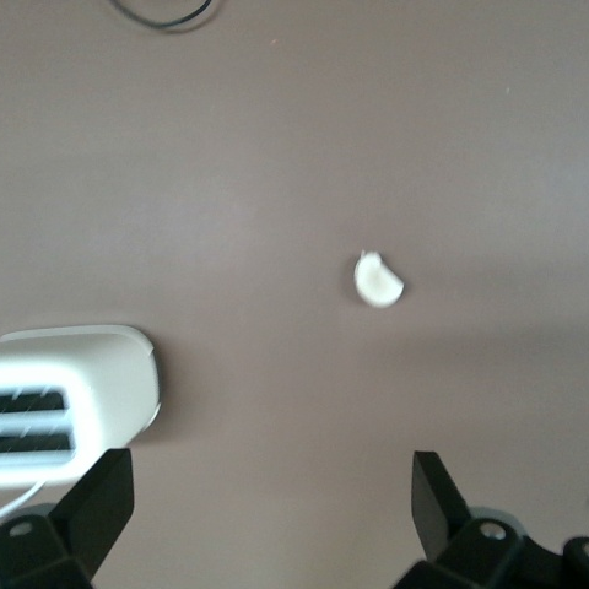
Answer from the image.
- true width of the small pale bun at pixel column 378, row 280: 4.8 cm
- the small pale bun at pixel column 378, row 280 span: 6.8 cm
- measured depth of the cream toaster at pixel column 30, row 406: 47.4 cm
